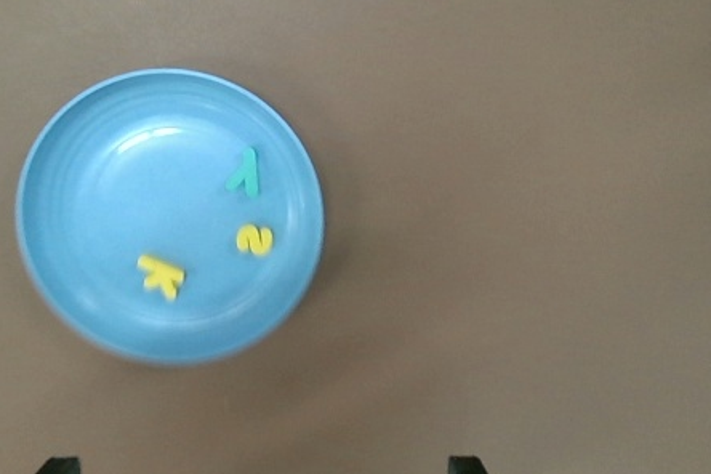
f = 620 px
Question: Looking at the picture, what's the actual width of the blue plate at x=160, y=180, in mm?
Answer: 199 mm

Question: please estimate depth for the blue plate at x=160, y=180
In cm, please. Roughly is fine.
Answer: 42 cm

